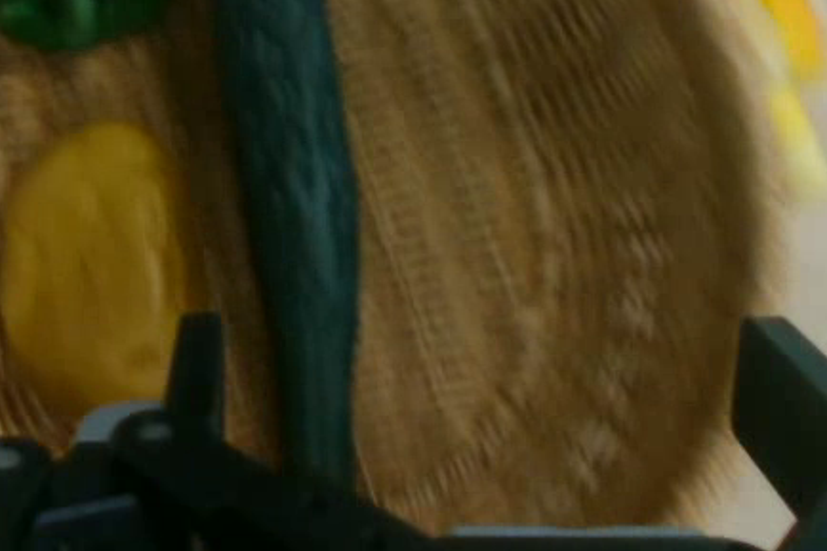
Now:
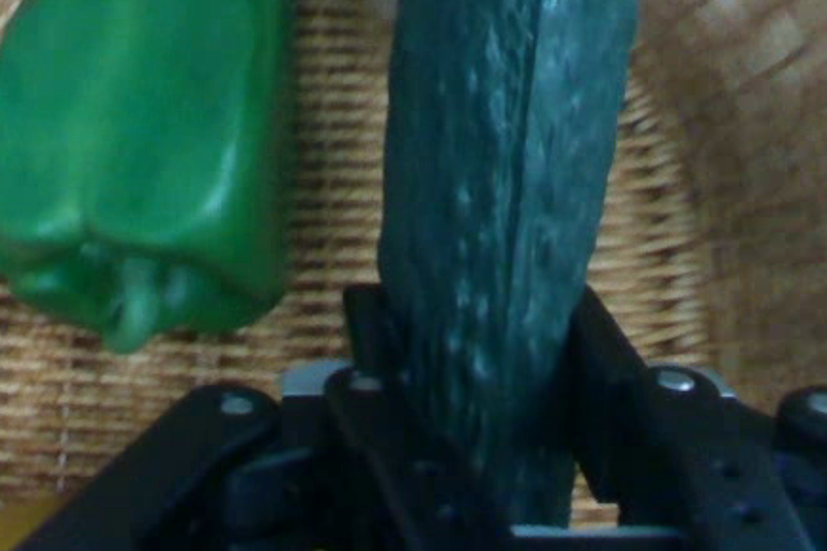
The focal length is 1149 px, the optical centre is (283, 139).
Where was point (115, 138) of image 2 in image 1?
out of view
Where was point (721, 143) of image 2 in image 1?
out of view
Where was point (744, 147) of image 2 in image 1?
out of view
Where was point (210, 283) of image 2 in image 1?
out of view
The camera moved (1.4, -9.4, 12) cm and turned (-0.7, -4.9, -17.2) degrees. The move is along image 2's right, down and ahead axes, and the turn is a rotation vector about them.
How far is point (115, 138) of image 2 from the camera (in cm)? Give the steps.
In image 1: out of view, so can't triangulate
Depth ≈ 22.2 cm
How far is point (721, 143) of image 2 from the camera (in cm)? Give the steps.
In image 1: out of view, so can't triangulate
Depth ≈ 26.3 cm
